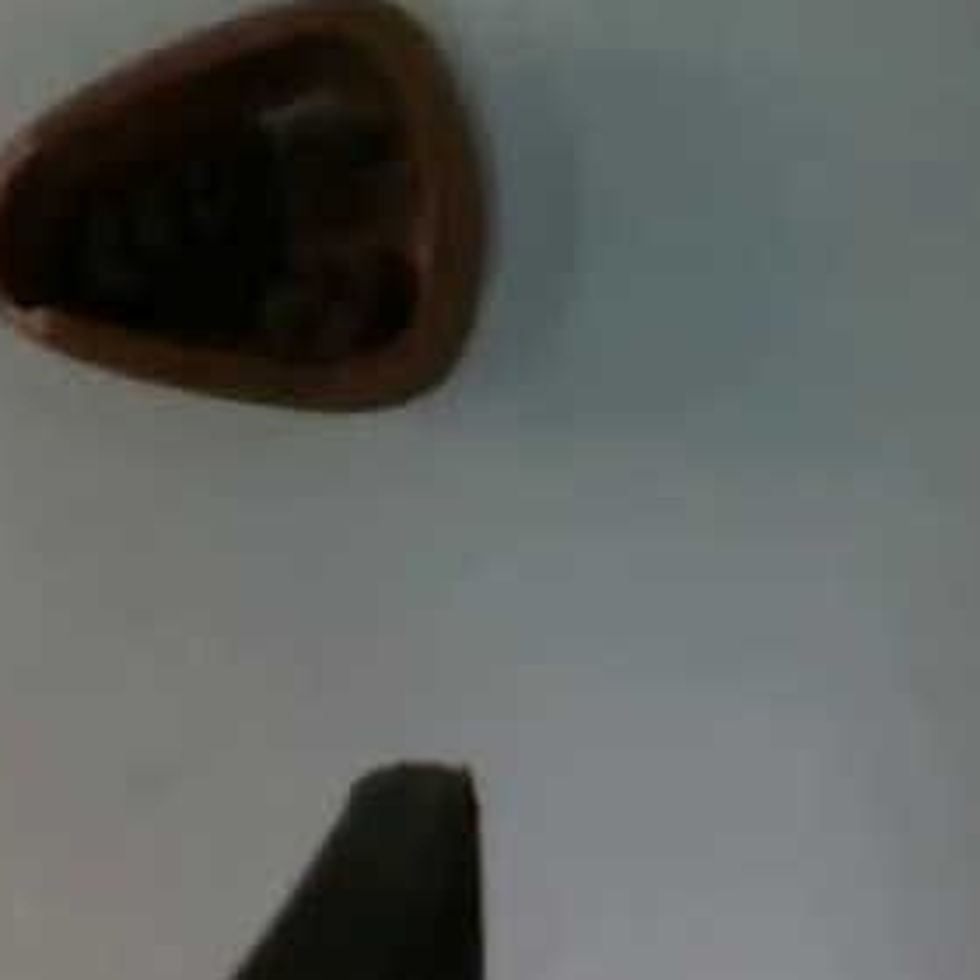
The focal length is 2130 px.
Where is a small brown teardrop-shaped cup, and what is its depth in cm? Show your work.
Position in the image: (243, 218)
Opposite edges: (224, 22), (224, 397)
Span in pixels = 397 − 22 = 375 px
Physical span ≈ 6.7 cm
Depth = focal length × physical span / span in pixels = 2130 × 6.7 / 375 = 38.1 cm
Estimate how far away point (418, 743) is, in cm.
38.3
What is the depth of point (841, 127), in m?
0.39
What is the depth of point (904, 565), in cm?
37.8
